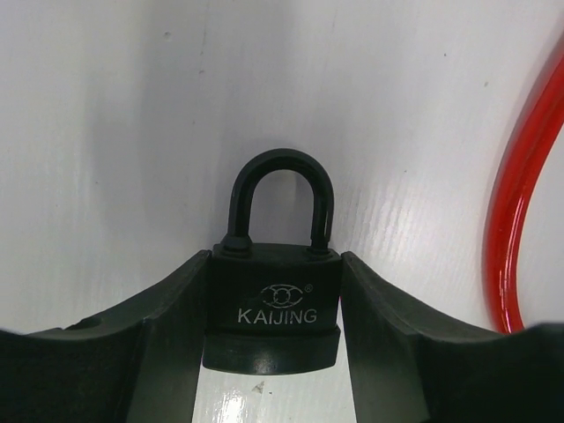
Report the point-to-point distance between the surface at [141, 30] and the surface at [258, 390].
(A) 16.7 centimeters
(B) 8.9 centimeters
A

Tell me whether the surface at [406, 159] is closer to the camera than the surface at [258, 390].
(A) No
(B) Yes
B

what is distance of the surface at [192, 244] to the camera
(A) 14.7 centimeters
(B) 8.8 centimeters
A

Please tell me the depth of the surface at [376, 362] as seen from the camera.
(A) 5.2 centimeters
(B) 8.9 centimeters
B

